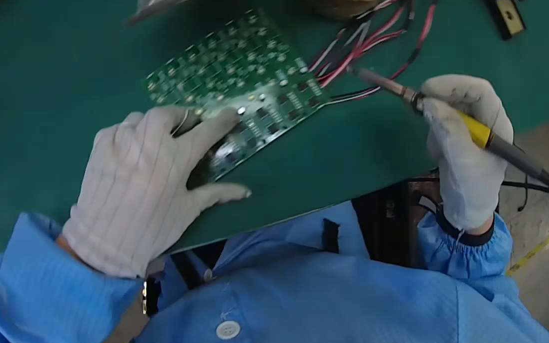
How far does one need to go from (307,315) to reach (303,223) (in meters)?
0.225

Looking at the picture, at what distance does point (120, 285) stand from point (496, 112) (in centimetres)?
29.9

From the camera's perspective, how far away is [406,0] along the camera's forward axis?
0.305m

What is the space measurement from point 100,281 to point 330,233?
0.344 m

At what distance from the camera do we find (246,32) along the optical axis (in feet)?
0.901

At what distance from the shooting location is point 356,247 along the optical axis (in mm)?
469

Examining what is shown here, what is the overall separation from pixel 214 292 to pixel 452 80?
0.919 feet

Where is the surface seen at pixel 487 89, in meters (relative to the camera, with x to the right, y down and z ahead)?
(0.152, -0.058, 0.175)

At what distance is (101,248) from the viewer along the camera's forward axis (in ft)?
0.604

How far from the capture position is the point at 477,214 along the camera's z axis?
217mm

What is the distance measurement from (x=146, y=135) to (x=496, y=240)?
344 mm

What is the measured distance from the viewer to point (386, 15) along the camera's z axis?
0.301 m

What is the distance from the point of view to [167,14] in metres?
0.264

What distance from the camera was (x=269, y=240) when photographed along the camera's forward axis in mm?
438

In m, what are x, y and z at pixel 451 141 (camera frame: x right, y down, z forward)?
(0.122, -0.021, 0.186)

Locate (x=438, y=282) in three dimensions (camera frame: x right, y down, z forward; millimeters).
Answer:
(142, 95, 224)

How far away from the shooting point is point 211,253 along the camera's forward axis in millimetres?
430
